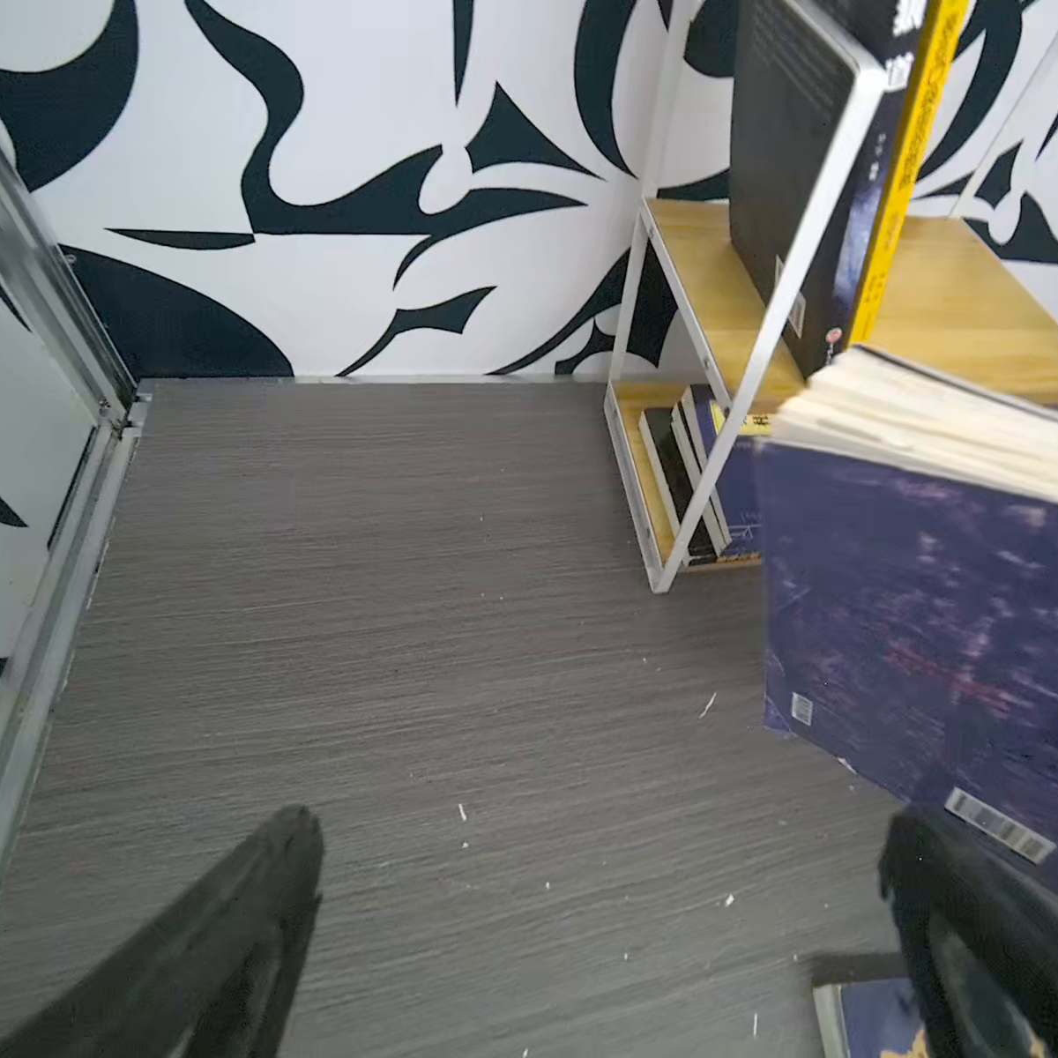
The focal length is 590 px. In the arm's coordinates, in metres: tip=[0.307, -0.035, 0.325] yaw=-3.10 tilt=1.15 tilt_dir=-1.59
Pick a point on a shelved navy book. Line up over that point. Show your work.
Shelved navy book: at (1021, 578)
Where the gripper would land: (517, 974)
Gap right in the image ≈ 0.143 m
Gap up in the image ≈ 0.081 m
Image right, in the arm's axes = (cos(yaw), sin(yaw)) = (cos(-3.10), sin(-3.10)) = (-0.999, -0.042)
Image up, in the arm's axes = (-sin(yaw), cos(yaw)) = (0.042, -0.999)
Move = gap right · image right + gap up · image up = 0.143 · (-0.999, -0.042) + 0.081 · (0.042, -0.999) = (-0.139, -0.087) m
New position = tip + move = (0.307, -0.035) + (-0.139, -0.087) = (0.168, -0.122) m
Distance to move = √((-0.139)² + (-0.087)²) = 0.164 m
Lined up before the move (within 0.02 m)? 0.164 ≥ 0.02, so no
